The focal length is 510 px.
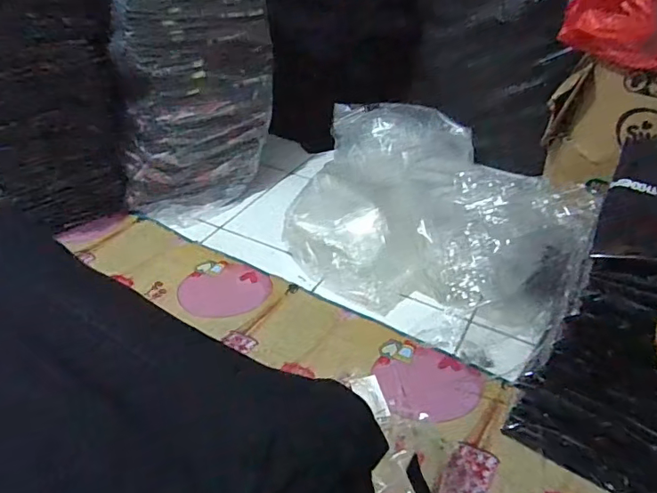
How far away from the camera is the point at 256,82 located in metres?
1.229

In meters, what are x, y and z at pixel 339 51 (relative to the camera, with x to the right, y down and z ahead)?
(0.034, -0.595, 1.549)

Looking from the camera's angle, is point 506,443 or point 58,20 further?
point 58,20

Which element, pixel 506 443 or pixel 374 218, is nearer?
pixel 506 443

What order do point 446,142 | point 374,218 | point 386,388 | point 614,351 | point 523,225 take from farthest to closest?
point 446,142 > point 374,218 > point 523,225 > point 386,388 > point 614,351

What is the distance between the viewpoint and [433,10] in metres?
1.348

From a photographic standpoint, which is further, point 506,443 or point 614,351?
point 506,443

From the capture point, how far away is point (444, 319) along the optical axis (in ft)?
3.181

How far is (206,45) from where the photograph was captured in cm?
113.0

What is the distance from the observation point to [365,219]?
1054 millimetres

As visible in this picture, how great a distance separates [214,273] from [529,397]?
642 mm

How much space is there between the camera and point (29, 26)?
0.962 metres

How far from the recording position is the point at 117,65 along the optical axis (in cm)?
106.3

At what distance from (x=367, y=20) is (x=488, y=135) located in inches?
18.87

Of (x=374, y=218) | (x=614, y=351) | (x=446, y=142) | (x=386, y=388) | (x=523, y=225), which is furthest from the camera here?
(x=446, y=142)

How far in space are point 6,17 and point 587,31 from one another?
1086mm

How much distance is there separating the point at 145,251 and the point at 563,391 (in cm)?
84.5

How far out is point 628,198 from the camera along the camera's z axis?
0.697m

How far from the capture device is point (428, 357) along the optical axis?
889 millimetres

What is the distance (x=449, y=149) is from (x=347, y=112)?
0.326 meters

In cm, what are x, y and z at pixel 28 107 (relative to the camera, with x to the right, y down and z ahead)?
(-61.2, -28.5, 103.9)

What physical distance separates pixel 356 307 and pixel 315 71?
91.8 cm

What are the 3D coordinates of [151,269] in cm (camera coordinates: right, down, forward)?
(-36.9, 4.7, 106.1)
